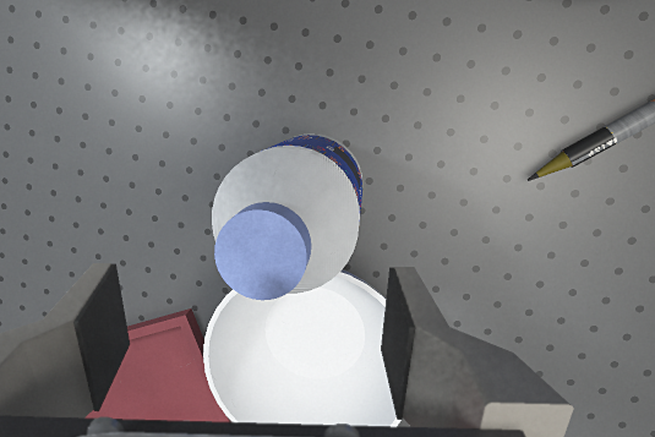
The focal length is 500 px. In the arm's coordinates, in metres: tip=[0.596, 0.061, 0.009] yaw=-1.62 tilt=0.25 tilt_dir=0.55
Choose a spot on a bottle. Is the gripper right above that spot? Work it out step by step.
Bottle: at (274, 233)
Going straight down, the gripper lands at: (279, 261)
Gap right in the picture ≈ -0.001 m
Gap up in the picture ≈ 0.009 m
Picture right, in the arm's axes = (cos(yaw), sin(yaw)) = (cos(-1.62), sin(-1.62)) = (-0.049, -0.999)
Picture up, in the arm's axes = (-sin(yaw), cos(yaw)) = (0.999, -0.049)
Move = gap right × picture right + gap up × picture up = -0.001 × (-0.049, -0.999) + 0.009 × (0.999, -0.049) = (0.009, 0.001) m
Target = tip + move = (0.596, 0.061) + (0.009, 0.001) = (0.605, 0.062) m
Length of the move = √(0.009² + 0.001²) = 0.009 m
Lined up (within 0.02 m)? 0.009 < 0.02, so yes
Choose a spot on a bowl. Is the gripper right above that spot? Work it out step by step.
Bowl: at (301, 356)
Going straight down, the gripper lands at: (279, 261)
Gap right in the picture ≈ -0.010 m (measured parallel to the ground, though from here the point appears right of the landing spot)
Gap up in the picture ≈ -0.110 m
Picture right, in the arm's axes = (cos(yaw), sin(yaw)) = (cos(-1.62), sin(-1.62)) = (-0.049, -0.999)
Picture up, in the arm's axes = (-sin(yaw), cos(yaw)) = (0.999, -0.049)
Move = gap right × picture right + gap up × picture up = -0.010 × (-0.049, -0.999) + (-0.110) × (0.999, -0.049) = (-0.109, 0.015) m
Target = tip + move = (0.596, 0.061) + (-0.109, 0.015) = (0.487, 0.076) m
Length of the move = √((-0.109)² + 0.015²) = 0.110 m
Lined up (within 0.02 m)? 0.110 ≥ 0.02, so no
